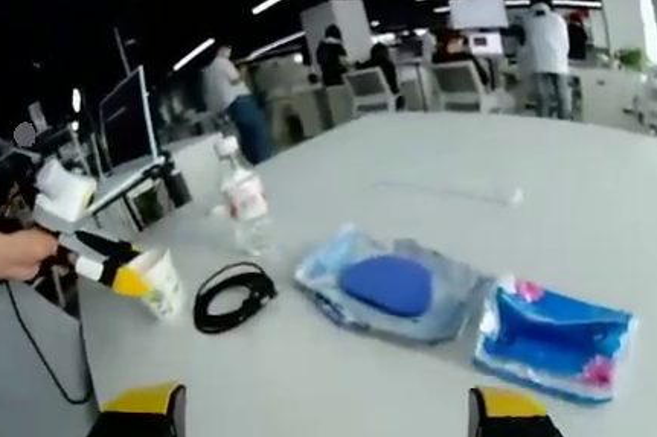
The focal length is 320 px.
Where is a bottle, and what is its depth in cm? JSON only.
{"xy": [243, 189], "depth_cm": 42.1}
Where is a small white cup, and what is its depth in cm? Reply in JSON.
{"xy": [165, 299], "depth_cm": 37.3}
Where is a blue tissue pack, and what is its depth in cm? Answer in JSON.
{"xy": [551, 341], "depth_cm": 20.7}
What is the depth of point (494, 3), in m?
2.157
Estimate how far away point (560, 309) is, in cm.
23.4
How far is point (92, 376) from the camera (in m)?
0.323
